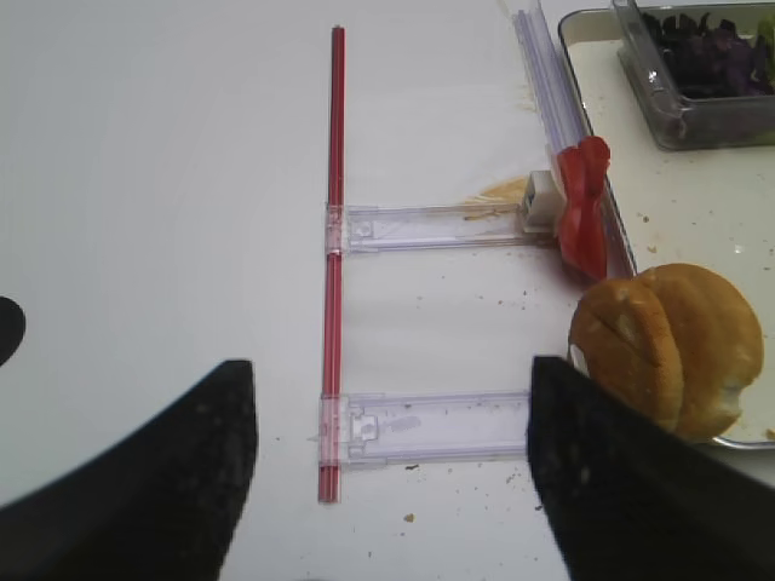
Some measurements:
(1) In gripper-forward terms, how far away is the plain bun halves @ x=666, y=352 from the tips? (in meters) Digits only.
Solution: 0.122
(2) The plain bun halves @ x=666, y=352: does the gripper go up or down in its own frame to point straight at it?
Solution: down
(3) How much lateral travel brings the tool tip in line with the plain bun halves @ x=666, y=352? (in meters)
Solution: right by 0.120
